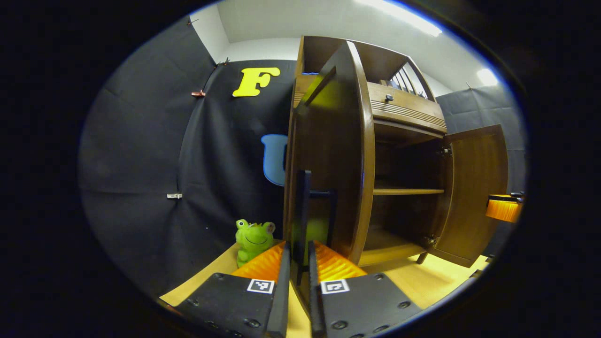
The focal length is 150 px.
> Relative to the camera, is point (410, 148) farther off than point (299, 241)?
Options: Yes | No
Yes
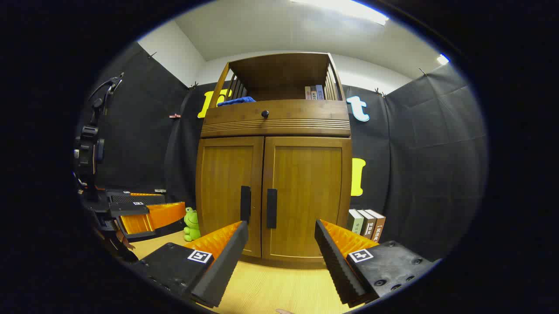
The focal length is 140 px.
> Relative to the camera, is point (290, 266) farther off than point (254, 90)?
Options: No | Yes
No
